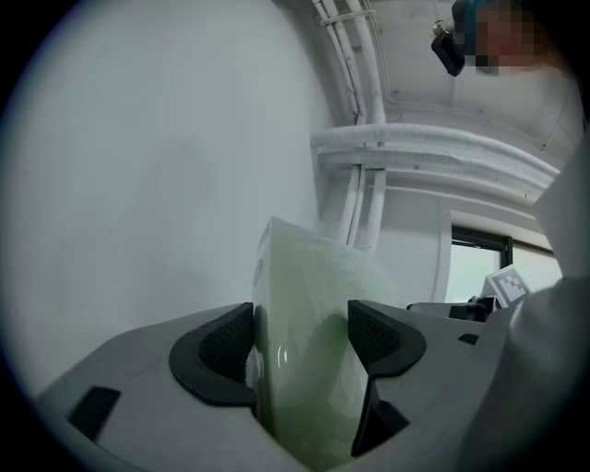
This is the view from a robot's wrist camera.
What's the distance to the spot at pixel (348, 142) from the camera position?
80.3 centimeters
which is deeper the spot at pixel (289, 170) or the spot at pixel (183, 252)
the spot at pixel (289, 170)
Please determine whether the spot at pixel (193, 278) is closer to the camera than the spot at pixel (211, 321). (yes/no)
no
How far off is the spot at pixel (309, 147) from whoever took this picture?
90.4 centimeters
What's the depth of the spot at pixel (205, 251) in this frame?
45.0 centimeters
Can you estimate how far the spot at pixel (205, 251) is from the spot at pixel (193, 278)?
11.0 centimeters
